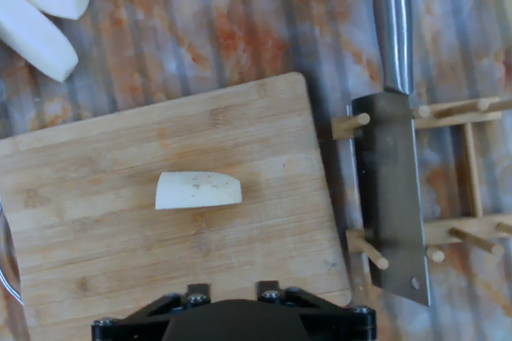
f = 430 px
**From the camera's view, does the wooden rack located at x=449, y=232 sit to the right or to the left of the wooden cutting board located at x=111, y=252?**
right

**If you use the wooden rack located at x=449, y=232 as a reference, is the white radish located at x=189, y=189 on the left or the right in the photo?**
left

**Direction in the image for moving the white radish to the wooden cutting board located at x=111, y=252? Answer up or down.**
down

